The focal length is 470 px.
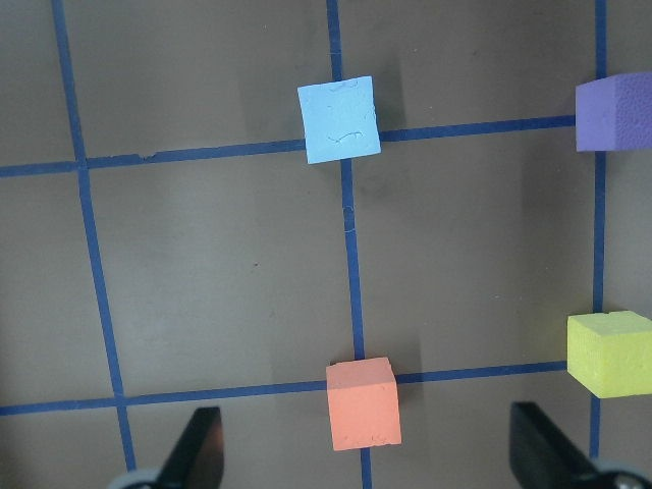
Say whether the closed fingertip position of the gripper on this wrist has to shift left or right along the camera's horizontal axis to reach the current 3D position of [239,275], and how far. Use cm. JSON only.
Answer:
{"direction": "left", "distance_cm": 9.7}

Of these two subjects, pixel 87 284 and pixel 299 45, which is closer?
pixel 299 45

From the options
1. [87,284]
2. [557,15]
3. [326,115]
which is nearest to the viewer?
[326,115]

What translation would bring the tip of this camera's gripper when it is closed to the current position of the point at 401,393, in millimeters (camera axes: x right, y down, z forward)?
(63, 93, 318)

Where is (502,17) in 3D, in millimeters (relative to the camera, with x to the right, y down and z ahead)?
(154, -200, 417)

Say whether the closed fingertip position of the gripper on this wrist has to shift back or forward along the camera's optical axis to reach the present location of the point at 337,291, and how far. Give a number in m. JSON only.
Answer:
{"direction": "forward", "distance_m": 0.300}

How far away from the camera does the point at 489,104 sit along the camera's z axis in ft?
1.412

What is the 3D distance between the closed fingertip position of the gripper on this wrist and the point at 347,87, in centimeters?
27.8

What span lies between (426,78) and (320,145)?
127 mm

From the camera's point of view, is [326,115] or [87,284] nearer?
[326,115]

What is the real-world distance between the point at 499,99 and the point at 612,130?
0.098m

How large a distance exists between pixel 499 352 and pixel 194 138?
14.18 inches

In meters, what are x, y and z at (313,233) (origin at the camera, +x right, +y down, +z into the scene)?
(-0.014, -0.010, 0.451)

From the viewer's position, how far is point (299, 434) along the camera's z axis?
0.485 metres

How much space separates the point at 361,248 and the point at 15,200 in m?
0.329

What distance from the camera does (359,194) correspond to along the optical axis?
444 millimetres

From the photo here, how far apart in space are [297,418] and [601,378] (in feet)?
0.933

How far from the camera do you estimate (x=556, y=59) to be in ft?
1.390

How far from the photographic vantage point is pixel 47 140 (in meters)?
0.436

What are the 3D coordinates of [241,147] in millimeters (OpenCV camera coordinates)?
(-79, -90, 437)

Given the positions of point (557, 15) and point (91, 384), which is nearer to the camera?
point (557, 15)

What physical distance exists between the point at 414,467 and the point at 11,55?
55.3 cm

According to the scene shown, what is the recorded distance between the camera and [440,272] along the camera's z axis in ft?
1.499

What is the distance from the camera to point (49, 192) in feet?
1.457

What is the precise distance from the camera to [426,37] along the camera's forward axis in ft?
1.380

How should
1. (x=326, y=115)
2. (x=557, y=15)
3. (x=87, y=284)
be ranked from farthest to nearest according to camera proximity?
1. (x=87, y=284)
2. (x=557, y=15)
3. (x=326, y=115)

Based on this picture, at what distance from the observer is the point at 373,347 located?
470 mm
